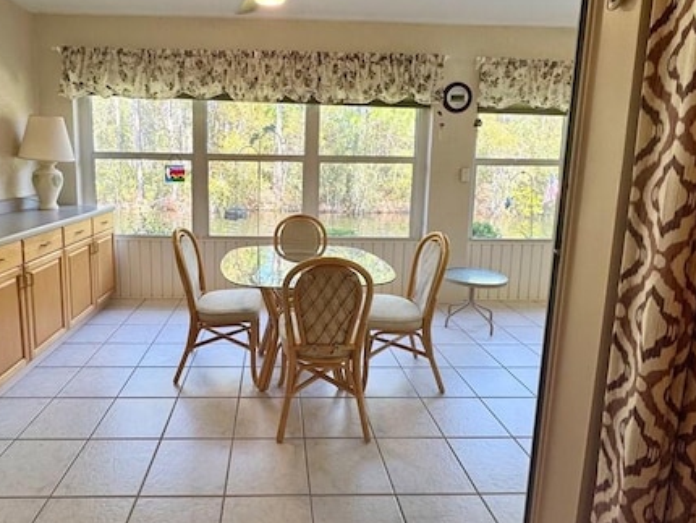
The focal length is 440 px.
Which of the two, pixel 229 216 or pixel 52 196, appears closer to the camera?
pixel 52 196

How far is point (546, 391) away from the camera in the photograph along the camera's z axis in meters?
1.47

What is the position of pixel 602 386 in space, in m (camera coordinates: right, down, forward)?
(0.64, 0.31, 1.28)

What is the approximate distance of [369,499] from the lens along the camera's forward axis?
1807 mm

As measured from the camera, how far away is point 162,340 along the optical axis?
9.76ft

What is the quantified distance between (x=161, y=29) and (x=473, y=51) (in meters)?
2.60

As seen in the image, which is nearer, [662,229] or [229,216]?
[662,229]

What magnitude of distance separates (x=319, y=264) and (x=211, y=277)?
2.30m

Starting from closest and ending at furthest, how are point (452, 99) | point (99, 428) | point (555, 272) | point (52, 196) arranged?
point (555, 272), point (99, 428), point (52, 196), point (452, 99)

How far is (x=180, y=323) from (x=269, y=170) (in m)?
1.46

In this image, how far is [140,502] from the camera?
5.41 ft

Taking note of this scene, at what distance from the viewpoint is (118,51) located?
309cm

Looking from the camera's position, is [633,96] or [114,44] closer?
[633,96]

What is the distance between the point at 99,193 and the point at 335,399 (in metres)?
2.69

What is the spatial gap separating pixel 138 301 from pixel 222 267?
5.62 feet

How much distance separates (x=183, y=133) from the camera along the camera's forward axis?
3.48 metres

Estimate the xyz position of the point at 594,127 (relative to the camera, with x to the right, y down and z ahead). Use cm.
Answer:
(64, -36, 122)

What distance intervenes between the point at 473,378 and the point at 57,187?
128 inches

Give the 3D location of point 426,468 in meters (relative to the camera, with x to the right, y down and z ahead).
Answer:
(0.31, 0.86, 2.02)

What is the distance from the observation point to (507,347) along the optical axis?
11.0 ft

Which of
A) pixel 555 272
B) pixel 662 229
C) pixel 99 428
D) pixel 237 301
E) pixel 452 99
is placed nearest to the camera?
pixel 662 229

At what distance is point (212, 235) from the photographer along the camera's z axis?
374cm

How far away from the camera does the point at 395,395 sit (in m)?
2.57
